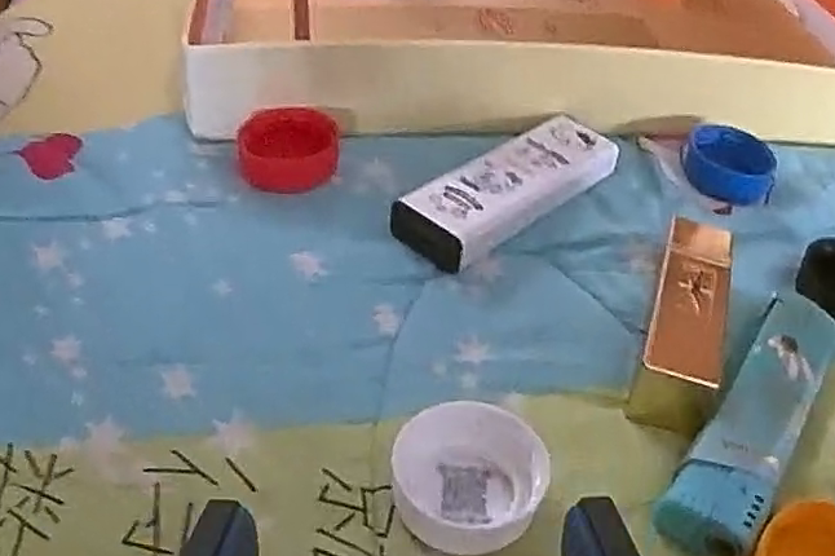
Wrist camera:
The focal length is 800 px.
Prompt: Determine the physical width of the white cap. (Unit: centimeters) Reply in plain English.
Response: The white cap is roughly 3 cm across.

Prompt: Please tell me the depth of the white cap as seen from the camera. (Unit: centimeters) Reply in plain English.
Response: The white cap is at a depth of 16 cm.

